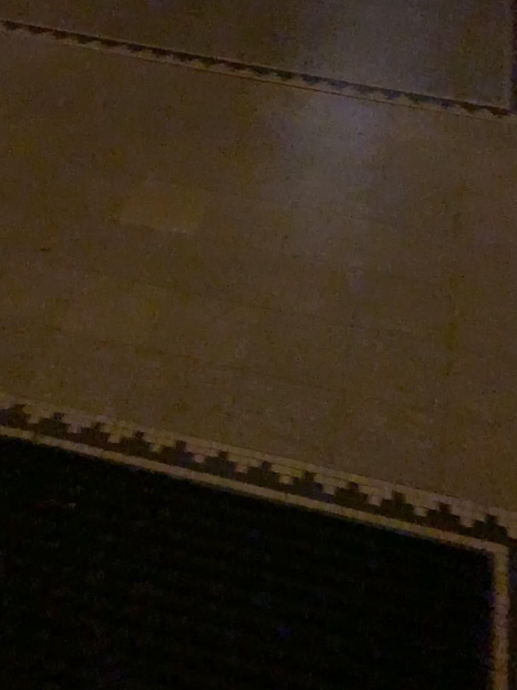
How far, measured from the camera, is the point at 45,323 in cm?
188

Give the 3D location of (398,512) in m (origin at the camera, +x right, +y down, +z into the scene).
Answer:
(0.24, 0.29, 1.62)

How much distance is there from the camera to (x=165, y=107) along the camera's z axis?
2563 millimetres

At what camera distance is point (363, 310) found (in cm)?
201

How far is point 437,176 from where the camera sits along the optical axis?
2.45 metres

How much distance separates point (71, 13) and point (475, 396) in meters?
1.92

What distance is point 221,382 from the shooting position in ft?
5.93

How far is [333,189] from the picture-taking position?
7.73 feet

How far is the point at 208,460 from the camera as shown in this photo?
1657mm

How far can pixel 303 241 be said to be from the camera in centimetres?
218

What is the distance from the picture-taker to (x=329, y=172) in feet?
7.91

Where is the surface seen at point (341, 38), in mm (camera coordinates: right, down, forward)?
(271, -994, 2989)

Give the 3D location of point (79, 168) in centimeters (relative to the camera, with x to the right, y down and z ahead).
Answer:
(-45, -45, 230)
